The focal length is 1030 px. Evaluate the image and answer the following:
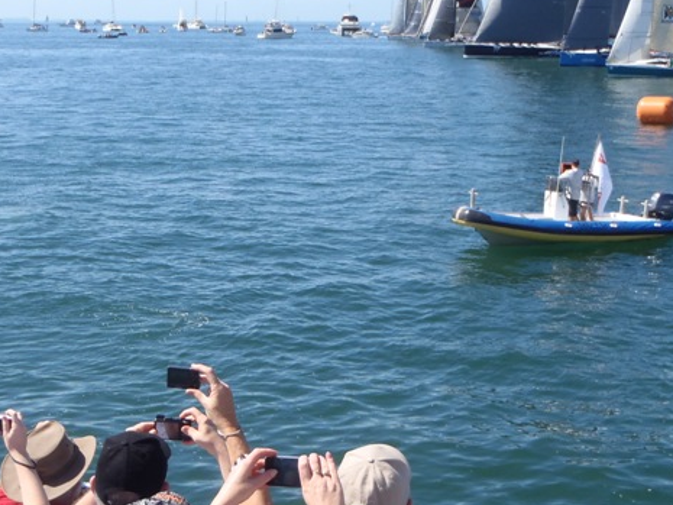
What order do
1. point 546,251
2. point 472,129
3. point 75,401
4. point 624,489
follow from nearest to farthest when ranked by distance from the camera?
point 624,489 < point 75,401 < point 546,251 < point 472,129

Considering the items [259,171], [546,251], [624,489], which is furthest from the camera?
[259,171]

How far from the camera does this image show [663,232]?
25.9 m

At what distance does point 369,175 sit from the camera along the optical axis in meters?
38.2

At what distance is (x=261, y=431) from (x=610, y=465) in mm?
4784

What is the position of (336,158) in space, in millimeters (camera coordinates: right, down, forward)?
(-3, -3941, 42987)

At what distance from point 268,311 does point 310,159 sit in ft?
73.3

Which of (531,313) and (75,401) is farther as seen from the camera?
(531,313)

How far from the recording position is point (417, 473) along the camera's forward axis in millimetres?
13746

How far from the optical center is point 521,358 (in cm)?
1839

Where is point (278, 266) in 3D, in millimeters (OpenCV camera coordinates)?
(-1371, 336, 24360)

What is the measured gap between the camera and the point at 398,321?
20188 millimetres

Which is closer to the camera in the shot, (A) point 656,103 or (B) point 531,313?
(B) point 531,313

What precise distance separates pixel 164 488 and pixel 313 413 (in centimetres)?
1100

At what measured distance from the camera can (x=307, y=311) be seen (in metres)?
20.7

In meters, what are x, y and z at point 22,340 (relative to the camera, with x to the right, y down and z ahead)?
(-5.76, 1.62, 18.84)

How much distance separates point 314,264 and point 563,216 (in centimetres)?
622

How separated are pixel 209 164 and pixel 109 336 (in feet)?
72.6

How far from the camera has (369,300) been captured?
21.6 meters

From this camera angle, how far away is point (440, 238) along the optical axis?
89.8 ft

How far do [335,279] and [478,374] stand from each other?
6279 mm

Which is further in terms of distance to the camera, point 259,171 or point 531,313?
point 259,171

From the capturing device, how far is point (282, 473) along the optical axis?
407 cm
